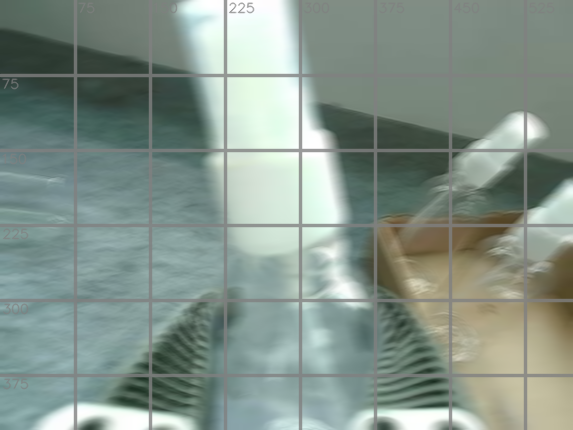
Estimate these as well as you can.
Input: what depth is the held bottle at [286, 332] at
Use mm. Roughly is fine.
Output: 96mm.
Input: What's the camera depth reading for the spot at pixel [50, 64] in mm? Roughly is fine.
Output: The spot at pixel [50, 64] sits about 462mm away.
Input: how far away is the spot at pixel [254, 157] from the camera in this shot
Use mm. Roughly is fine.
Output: Roughly 82mm from the viewpoint.
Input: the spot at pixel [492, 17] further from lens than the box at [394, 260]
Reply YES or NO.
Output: YES
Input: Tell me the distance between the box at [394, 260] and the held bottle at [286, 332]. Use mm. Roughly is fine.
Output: The distance is about 193mm.
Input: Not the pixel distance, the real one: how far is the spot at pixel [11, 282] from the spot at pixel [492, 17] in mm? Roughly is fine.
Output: Close to 462mm.
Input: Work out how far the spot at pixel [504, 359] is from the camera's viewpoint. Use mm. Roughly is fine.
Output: The camera is 284mm from the spot at pixel [504, 359].
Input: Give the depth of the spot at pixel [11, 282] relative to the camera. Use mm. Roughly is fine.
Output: 267mm.
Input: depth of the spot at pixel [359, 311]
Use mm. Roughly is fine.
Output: Somewhere near 98mm.
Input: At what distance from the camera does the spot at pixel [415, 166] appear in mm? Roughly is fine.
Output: 429mm or so.
